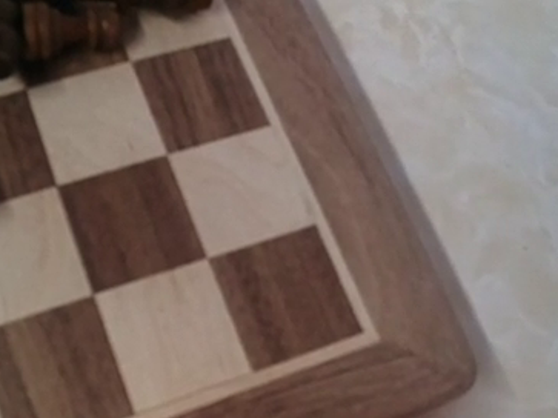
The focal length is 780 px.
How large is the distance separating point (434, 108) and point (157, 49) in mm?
93

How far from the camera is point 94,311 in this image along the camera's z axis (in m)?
0.183

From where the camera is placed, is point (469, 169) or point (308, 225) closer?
point (308, 225)

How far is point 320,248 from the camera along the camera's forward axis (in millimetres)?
200

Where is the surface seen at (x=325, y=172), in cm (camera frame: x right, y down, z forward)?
(1.2, -1.0, 20.9)

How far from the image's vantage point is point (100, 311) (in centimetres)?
18.3

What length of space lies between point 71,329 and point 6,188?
0.134ft

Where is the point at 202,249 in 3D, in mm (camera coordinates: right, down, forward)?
(-19, 10, 194)

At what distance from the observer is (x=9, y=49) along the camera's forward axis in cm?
18.9

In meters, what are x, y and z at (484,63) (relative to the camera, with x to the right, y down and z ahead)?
(0.071, -0.050, 0.266)

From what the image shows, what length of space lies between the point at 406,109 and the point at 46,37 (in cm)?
11.6

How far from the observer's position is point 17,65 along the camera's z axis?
206 millimetres

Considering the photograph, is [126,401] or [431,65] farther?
[431,65]

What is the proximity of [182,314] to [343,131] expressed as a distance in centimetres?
6.9

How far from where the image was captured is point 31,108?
0.662ft

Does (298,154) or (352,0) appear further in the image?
(352,0)

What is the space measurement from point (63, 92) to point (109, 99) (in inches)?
0.50

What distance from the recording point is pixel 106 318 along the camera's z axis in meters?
0.182

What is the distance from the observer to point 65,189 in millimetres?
194

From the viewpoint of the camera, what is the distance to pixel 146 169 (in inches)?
7.89

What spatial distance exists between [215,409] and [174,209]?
0.051 metres

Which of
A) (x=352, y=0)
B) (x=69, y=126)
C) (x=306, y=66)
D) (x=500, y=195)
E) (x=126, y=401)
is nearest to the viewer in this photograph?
(x=126, y=401)

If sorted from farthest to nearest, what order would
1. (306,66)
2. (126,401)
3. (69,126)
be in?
(306,66), (69,126), (126,401)
